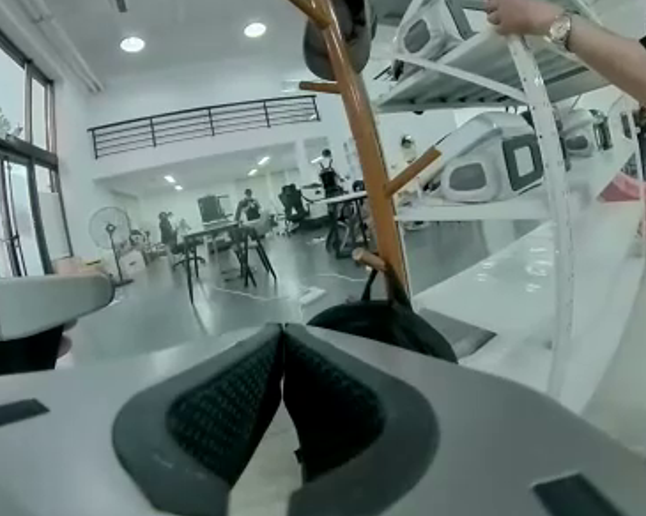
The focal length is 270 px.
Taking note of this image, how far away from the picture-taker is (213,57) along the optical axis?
15.497 feet

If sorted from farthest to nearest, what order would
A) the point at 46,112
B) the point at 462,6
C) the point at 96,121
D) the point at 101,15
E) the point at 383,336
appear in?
the point at 96,121
the point at 46,112
the point at 101,15
the point at 462,6
the point at 383,336

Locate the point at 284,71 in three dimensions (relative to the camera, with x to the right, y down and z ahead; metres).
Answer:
(-0.864, -4.589, 5.483)

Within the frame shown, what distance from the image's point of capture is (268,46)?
492.3 cm

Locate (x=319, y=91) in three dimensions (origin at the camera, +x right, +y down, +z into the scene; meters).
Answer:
(0.001, -0.269, 0.378)

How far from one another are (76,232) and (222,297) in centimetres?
401.8

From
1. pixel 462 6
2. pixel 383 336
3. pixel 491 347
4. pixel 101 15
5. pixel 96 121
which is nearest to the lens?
pixel 383 336

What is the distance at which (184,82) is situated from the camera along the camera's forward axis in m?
4.775

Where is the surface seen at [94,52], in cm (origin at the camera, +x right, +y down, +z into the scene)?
(-459.2, -397.5, 310.8)

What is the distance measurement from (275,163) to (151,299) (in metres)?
4.024

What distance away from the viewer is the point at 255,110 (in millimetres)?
5445

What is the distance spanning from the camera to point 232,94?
5.201 meters

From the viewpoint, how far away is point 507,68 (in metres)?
0.711

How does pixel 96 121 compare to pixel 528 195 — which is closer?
pixel 528 195

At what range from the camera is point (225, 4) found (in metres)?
3.183

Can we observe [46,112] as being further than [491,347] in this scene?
Yes

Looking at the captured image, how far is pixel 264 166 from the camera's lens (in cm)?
566.2

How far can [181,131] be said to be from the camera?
4991 mm

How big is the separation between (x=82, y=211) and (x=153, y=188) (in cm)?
162.2

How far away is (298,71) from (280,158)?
2.382 metres

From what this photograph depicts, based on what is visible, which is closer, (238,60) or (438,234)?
(438,234)

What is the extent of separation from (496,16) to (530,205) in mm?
415

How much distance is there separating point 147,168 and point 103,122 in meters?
1.681
